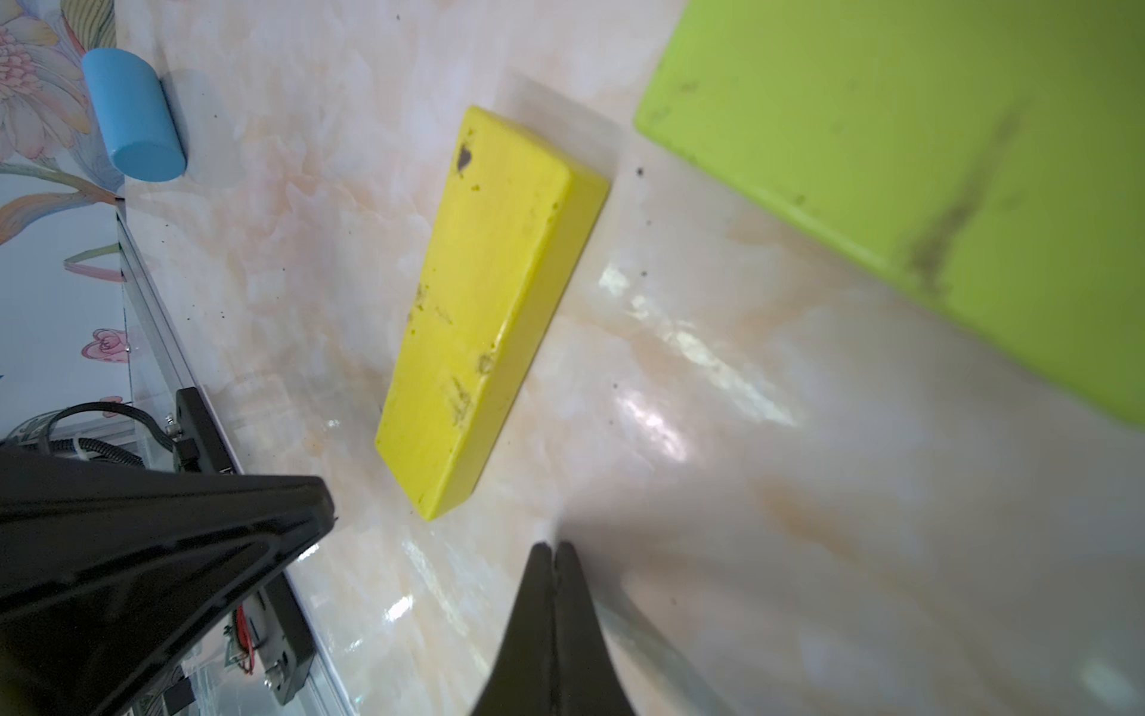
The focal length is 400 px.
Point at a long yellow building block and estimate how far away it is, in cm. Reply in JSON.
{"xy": [522, 197], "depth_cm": 6.9}
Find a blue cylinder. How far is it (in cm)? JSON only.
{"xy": [133, 115], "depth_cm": 20.6}
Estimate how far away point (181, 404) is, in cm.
26.8
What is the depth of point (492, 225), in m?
0.074
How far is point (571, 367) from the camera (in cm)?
8.6
